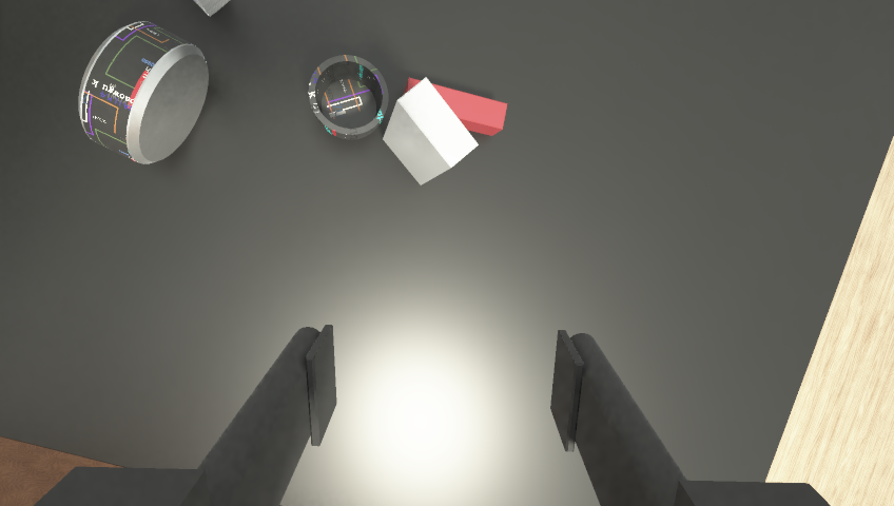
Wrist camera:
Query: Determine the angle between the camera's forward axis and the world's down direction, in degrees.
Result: approximately 12°
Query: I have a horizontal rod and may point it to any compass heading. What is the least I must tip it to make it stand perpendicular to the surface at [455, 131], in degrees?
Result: approximately 90°
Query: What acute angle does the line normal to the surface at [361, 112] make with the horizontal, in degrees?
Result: approximately 90°
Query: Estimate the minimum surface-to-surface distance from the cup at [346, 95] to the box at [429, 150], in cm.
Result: approximately 0.7 cm
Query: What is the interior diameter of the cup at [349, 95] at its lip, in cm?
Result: approximately 4.7 cm
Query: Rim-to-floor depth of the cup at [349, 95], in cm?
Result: approximately 3.3 cm
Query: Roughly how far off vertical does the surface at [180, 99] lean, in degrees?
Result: approximately 0°
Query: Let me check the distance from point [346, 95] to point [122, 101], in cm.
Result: approximately 14.8 cm
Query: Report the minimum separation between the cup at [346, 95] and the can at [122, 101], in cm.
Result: approximately 6.9 cm
